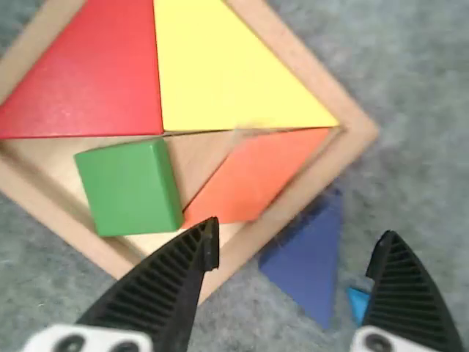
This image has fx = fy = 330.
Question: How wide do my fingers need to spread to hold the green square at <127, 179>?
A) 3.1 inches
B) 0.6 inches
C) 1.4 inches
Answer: C)

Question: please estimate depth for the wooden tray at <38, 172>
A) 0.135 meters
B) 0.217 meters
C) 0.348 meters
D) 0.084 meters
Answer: A)

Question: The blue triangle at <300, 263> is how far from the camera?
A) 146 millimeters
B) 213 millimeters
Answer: A)

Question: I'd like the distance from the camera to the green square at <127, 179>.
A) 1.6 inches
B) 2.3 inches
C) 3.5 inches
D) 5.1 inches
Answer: D)

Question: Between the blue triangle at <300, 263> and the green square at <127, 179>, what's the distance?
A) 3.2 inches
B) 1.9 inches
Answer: A)

